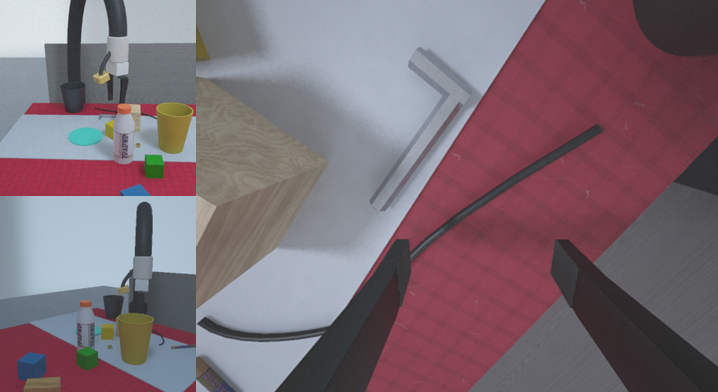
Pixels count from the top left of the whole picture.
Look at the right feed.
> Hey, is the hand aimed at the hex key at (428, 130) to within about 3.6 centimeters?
no
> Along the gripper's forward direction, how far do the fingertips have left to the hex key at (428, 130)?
Roughly 21 millimeters ahead of the tips.
